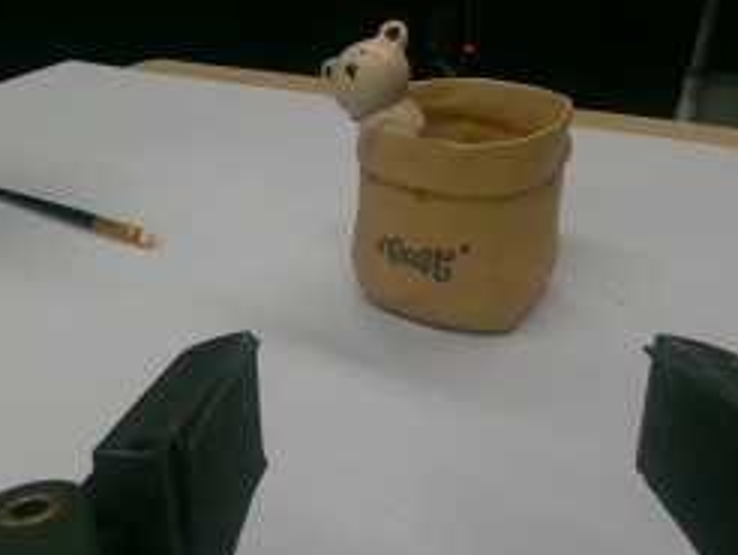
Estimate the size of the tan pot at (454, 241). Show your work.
Physical size ≈ 10.0 cm
Edge pixels: (444, 324), (471, 79)
Size in pixels = sqrt((471 - 444)^2 + (324 - 79)^2) = 246 px
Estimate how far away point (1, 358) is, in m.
0.262
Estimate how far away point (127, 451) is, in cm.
6.8
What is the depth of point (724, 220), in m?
0.320
